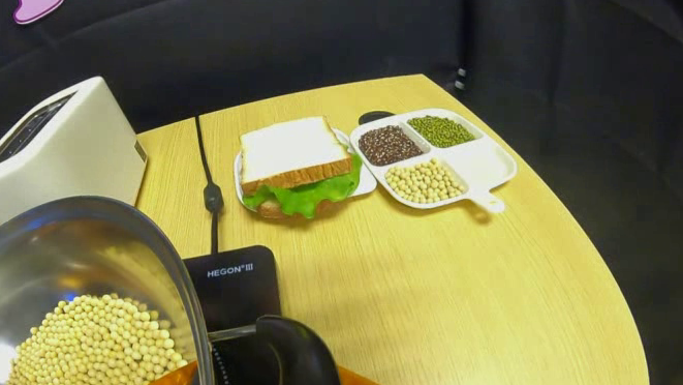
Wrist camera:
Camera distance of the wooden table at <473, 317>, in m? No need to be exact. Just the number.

0.21

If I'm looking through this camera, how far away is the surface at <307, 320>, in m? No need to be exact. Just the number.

0.22

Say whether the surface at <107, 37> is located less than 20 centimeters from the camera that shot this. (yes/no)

no

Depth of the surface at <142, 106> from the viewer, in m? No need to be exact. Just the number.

0.57

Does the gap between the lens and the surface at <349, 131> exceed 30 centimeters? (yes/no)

yes

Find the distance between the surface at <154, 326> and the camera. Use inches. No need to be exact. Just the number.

6

